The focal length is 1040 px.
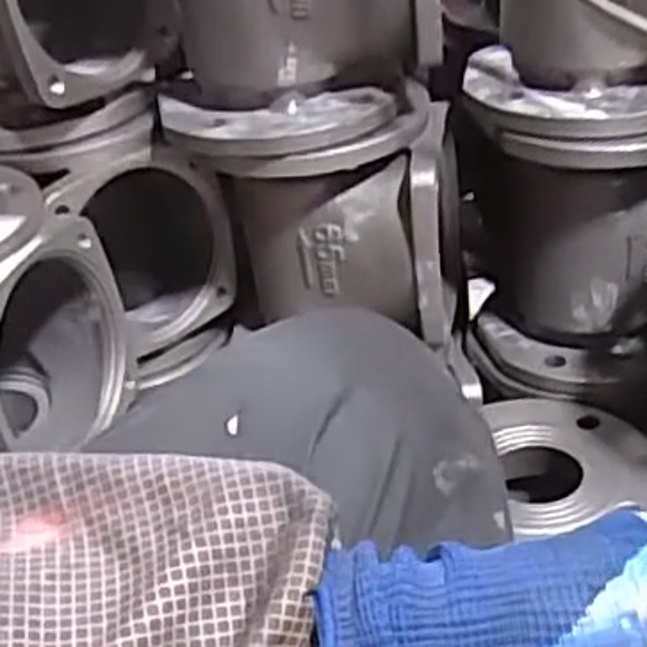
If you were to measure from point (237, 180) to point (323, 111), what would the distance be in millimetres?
75

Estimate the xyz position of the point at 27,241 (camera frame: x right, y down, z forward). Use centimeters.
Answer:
(-18.0, -4.7, 67.0)

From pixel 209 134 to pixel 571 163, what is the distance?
0.781ft

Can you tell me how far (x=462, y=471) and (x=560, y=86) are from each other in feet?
1.401

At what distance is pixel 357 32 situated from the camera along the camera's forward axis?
69.4cm

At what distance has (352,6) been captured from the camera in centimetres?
68.1

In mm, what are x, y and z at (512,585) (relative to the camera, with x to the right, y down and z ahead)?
(47, 65, 249)

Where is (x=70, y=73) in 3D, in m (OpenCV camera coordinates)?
(-0.167, -0.163, 0.742)

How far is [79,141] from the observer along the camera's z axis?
0.772 m

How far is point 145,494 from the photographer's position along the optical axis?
0.280 m

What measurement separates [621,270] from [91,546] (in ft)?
1.831

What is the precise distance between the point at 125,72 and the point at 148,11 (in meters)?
0.054

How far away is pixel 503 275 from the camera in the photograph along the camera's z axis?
955 millimetres

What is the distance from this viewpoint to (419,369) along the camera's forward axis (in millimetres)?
340

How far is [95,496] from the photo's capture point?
0.283 metres

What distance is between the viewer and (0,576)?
0.868ft

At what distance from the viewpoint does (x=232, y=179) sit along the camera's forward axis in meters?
0.736
